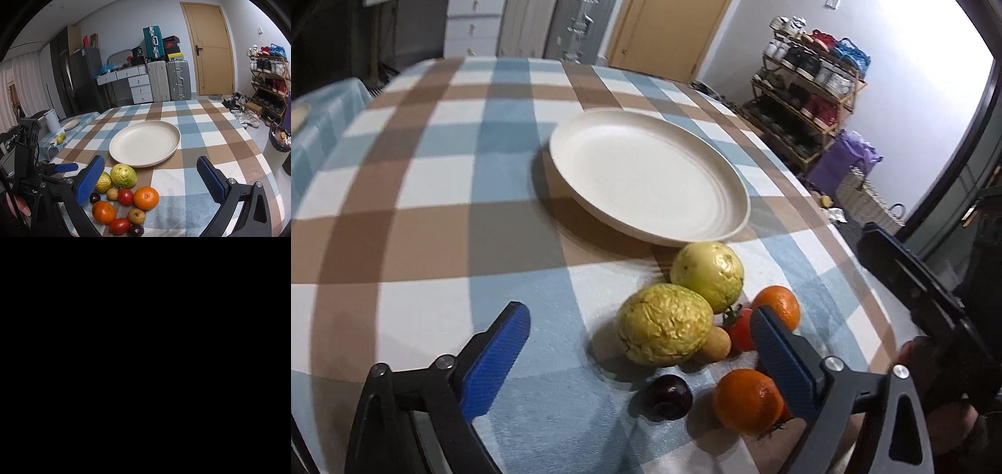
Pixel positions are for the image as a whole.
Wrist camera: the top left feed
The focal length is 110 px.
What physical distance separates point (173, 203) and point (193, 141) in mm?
182

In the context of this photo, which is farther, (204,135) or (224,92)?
(224,92)

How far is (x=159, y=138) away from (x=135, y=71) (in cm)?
168.5

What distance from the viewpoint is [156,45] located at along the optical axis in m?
1.444

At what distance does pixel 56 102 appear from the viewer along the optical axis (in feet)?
7.464

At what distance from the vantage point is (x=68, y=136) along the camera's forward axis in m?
0.674

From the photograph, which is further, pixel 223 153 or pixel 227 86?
pixel 227 86

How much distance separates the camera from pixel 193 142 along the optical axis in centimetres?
29.0

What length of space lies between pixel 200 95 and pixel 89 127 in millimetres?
2284

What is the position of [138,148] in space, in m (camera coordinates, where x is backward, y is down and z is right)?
(-0.307, 0.061, -0.033)

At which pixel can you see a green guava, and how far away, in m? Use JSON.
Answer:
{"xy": [124, 176], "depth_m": 0.180}

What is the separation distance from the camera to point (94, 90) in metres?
1.894

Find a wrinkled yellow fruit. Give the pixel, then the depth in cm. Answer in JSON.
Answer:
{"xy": [104, 182], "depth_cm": 17.5}

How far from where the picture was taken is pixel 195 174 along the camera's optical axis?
20.0cm

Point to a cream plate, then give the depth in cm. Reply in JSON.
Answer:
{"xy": [144, 144], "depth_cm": 31.6}

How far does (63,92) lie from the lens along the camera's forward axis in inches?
82.51

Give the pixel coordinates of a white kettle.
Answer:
(51,121)

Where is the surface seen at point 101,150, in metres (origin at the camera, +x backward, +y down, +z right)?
(-0.328, 0.077, -0.159)

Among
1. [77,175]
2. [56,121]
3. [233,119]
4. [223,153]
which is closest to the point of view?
[77,175]

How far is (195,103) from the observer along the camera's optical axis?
534 mm

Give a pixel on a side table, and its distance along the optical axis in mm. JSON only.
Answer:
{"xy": [73, 131], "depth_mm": 741}

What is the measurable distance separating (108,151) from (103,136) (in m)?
0.107

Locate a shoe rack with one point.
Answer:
(267, 77)
